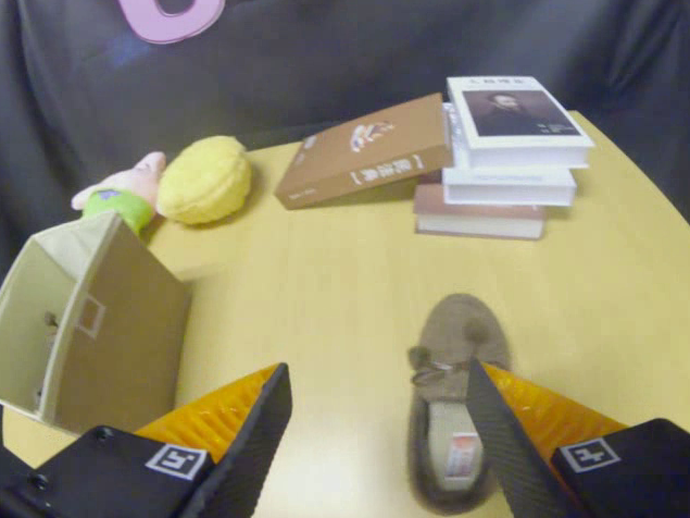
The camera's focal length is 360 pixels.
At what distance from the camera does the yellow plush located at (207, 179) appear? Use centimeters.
50.7
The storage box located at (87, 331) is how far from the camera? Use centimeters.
26.5
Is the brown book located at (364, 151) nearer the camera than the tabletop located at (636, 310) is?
nope
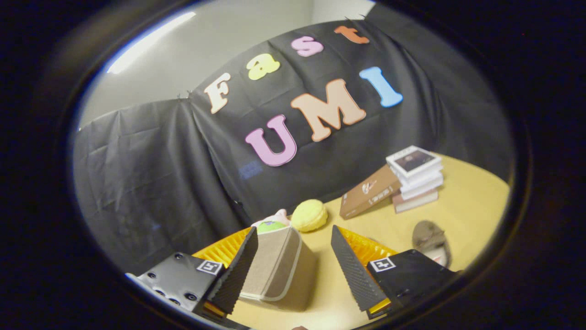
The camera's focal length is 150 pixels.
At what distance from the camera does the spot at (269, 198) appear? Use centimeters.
101.1
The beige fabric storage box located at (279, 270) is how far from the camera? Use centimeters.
23.5
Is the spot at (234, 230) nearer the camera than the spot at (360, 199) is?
nope
